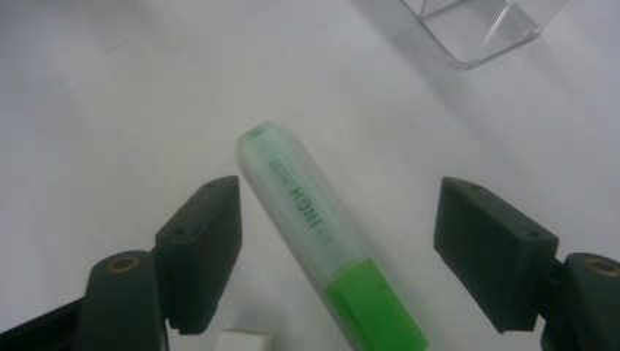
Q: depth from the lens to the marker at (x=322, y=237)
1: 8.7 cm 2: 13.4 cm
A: 2: 13.4 cm
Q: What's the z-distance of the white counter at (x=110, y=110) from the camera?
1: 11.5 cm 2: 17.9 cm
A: 2: 17.9 cm
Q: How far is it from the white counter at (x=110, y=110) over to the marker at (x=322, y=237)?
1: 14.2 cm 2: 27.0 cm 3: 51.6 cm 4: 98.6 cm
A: 1: 14.2 cm
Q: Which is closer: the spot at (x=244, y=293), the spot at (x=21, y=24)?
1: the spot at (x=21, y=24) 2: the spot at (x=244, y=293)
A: 2: the spot at (x=244, y=293)
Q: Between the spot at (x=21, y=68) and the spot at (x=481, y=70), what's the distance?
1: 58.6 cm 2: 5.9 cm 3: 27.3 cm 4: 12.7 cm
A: 3: 27.3 cm
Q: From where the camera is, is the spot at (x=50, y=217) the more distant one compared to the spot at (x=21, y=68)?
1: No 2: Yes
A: 1: No
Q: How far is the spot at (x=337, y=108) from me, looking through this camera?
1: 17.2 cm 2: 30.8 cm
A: 1: 17.2 cm
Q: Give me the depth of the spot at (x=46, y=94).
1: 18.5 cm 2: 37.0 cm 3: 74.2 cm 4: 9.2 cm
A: 1: 18.5 cm
